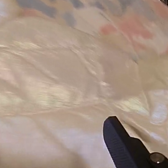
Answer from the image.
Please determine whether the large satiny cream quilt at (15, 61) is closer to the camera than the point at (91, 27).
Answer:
Yes.
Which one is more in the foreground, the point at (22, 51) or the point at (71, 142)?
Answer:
point at (71, 142)
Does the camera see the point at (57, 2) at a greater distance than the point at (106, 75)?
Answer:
Yes.
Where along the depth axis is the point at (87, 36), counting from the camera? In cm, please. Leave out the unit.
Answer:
35.6
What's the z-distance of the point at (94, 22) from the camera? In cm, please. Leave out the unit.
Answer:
40.4
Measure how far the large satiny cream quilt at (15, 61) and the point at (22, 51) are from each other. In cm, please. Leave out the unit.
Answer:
2.1
